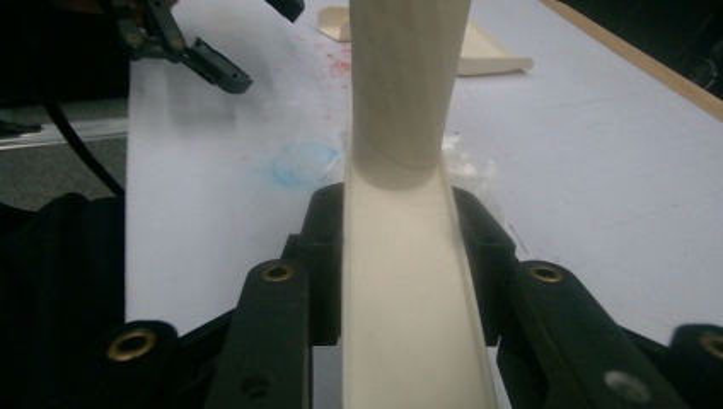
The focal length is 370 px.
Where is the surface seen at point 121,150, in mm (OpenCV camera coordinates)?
(-669, -150, 1031)

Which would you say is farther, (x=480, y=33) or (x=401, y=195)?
(x=480, y=33)

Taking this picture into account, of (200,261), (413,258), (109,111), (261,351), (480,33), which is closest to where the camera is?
(261,351)

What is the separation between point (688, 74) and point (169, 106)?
6.200 feet

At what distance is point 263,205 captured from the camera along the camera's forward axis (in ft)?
0.690

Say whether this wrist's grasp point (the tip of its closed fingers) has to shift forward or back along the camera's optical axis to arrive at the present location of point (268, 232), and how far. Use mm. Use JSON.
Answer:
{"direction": "forward", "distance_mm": 86}

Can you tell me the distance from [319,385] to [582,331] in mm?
120

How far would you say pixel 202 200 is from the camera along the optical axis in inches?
8.16

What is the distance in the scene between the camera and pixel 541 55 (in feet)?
1.280

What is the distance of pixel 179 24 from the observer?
13.03 inches

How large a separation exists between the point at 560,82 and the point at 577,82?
0.79 inches

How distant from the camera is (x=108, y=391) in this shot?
1.96 inches

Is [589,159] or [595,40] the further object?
[595,40]

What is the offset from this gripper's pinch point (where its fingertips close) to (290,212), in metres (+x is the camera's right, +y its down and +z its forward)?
(-0.048, -0.002, 0.097)

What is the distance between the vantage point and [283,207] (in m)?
0.211

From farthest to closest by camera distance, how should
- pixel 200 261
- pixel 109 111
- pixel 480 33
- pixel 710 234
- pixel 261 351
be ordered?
pixel 109 111 > pixel 480 33 > pixel 710 234 > pixel 200 261 > pixel 261 351

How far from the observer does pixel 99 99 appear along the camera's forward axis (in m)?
1.169

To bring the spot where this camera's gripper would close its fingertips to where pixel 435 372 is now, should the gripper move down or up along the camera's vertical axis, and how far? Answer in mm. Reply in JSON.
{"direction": "down", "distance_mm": 24}

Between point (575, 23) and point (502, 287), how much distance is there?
549 mm

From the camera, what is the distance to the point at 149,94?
264mm

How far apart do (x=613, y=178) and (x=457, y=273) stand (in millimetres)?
249

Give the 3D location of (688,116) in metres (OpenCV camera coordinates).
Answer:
(0.305, -0.082, 0.343)

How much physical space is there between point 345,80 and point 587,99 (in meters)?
0.225

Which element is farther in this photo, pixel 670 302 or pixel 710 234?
pixel 710 234

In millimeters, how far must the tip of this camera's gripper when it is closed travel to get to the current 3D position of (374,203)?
20

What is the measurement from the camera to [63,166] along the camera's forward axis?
973mm

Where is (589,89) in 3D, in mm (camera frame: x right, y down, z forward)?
(220, -111, 354)
